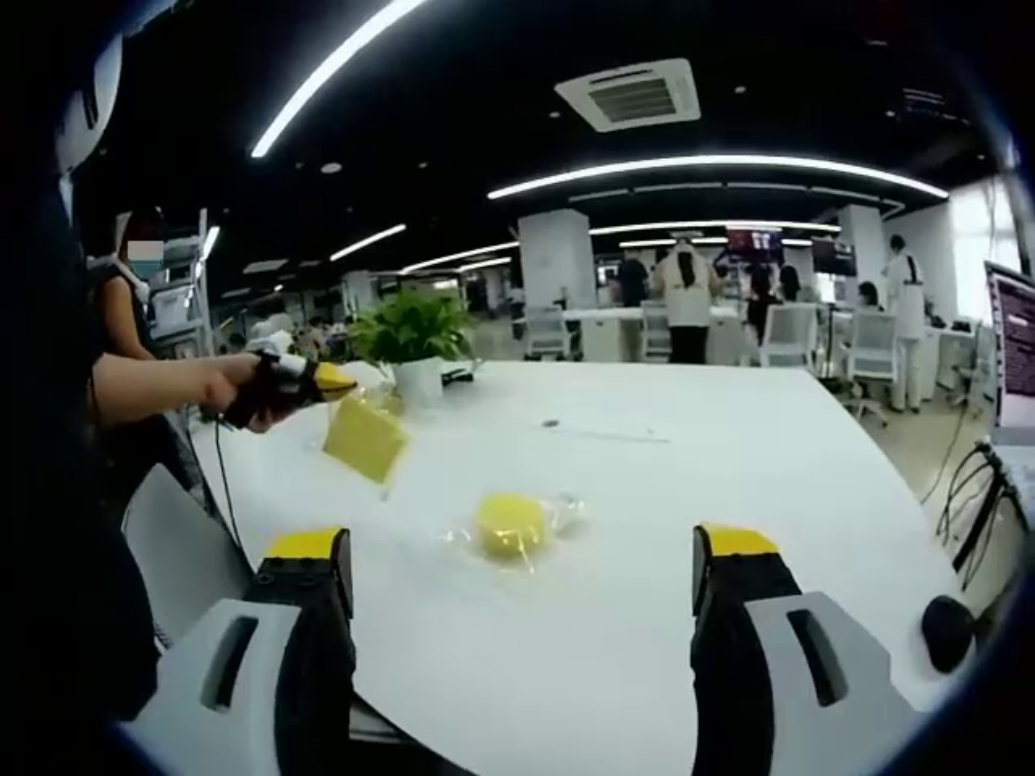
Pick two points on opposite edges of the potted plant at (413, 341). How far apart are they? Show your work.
Actual size ~ 25.6 cm
Edges: (390, 365), (455, 302)
Size in pixels = sqrt((455 - 390)**2 + (365 - 302)**2) = 91 px
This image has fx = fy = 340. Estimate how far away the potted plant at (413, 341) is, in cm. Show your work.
Distance = focal length * actual size / size in pixels = 340 * 25.6 / 91 = 95.6 cm
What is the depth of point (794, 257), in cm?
446.3
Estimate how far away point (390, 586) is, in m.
0.300
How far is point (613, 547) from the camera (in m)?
0.336
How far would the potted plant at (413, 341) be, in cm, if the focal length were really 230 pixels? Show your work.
Distance = focal length * actual size / size in pixels = 230 * 25.6 / 91 = 64.7 cm
